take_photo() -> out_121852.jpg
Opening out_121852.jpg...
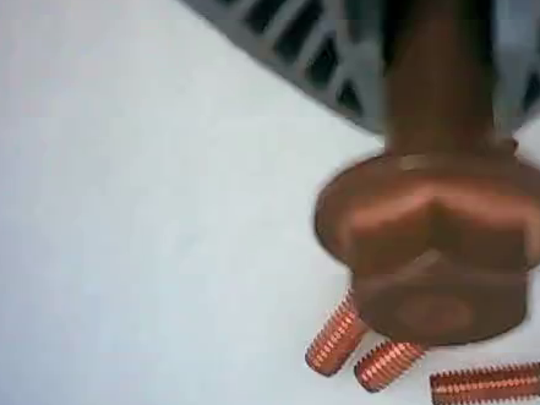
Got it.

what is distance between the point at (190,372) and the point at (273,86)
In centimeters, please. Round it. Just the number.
17

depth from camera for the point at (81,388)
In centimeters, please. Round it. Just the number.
30

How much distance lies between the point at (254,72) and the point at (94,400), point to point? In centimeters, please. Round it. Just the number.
20

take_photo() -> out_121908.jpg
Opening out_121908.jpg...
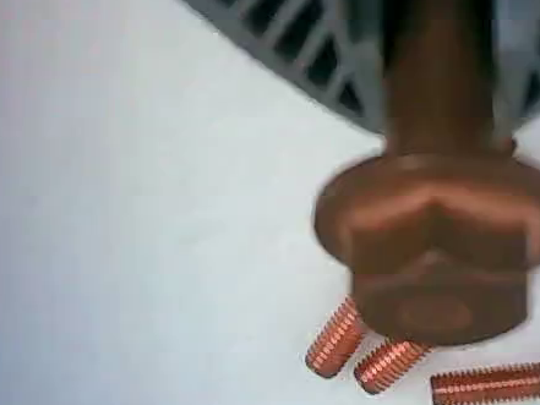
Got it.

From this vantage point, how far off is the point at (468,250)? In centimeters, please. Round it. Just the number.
7

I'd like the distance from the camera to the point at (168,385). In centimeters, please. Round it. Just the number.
29

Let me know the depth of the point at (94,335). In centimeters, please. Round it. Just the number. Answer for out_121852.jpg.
30

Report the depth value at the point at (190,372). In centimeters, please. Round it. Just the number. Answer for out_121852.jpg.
29

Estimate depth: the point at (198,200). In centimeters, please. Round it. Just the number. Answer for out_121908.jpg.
31

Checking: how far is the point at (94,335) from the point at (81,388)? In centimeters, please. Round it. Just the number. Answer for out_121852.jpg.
3

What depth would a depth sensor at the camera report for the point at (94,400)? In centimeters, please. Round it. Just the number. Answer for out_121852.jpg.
29

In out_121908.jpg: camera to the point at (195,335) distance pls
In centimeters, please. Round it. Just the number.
29

